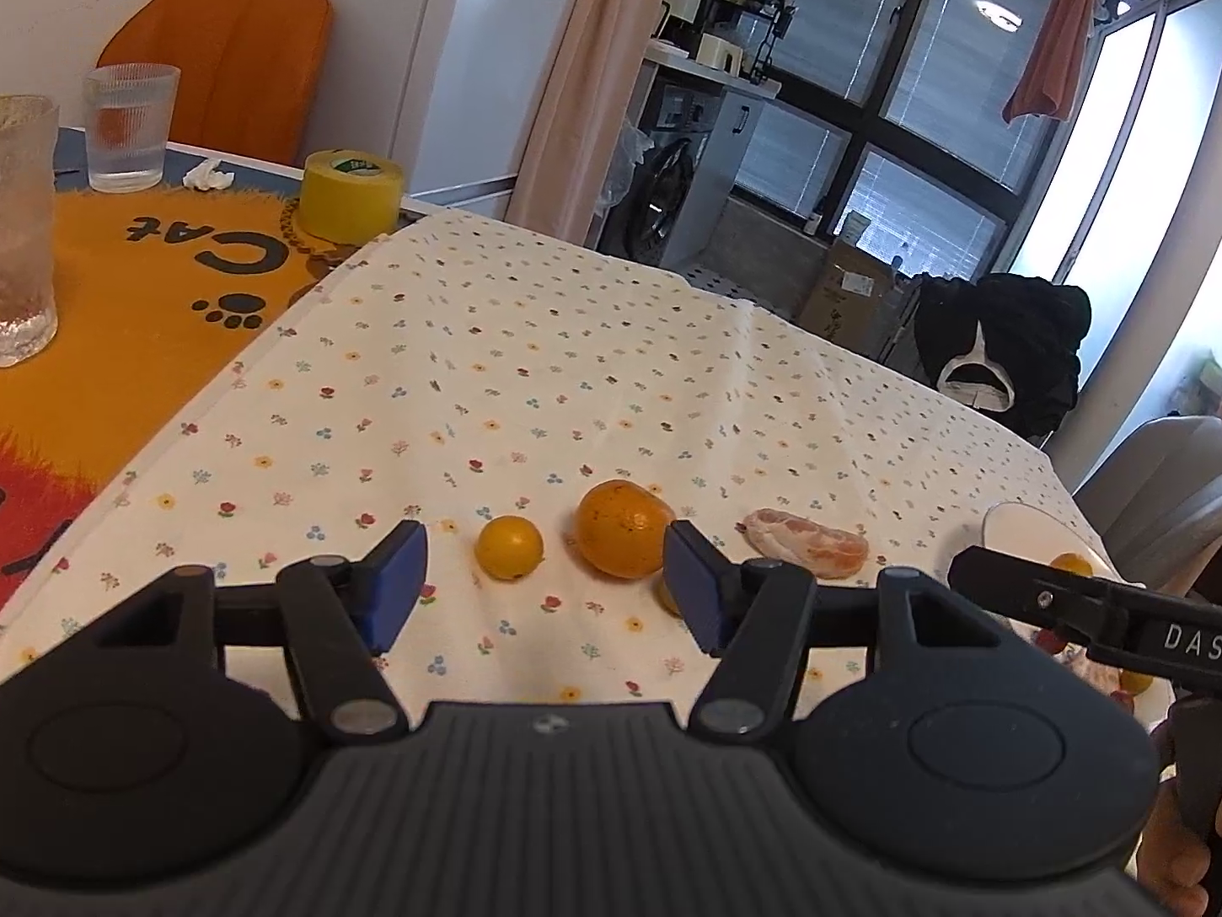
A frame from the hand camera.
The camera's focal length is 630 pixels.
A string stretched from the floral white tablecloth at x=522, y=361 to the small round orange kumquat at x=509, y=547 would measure 6.2 inches.
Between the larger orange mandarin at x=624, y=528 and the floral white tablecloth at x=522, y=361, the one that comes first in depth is the larger orange mandarin.
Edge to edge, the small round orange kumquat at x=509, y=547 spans 1.1 inches.
